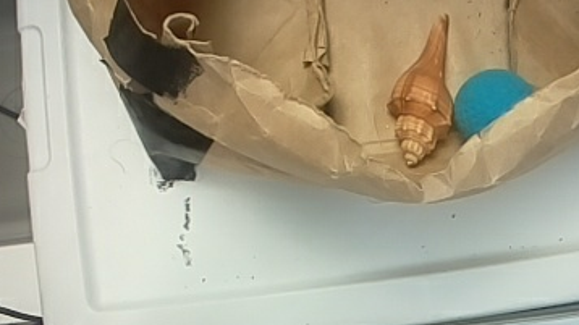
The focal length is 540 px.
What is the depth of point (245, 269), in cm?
28.6
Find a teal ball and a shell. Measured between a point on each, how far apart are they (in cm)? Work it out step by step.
Teal ball: at (490, 92), depth: about 25.6 cm
Shell: at (421, 101), depth: about 26.3 cm
Offset across the image: about 3.3 cm
Depth offset = 26.3 - 25.6 = 0.7 cm
Total distance = sqrt(offset across the image^2 + depth offset^2) = sqrt(3.3^2 + 0.7^2) = 3.4 cm
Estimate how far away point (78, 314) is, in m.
0.287
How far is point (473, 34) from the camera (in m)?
0.292
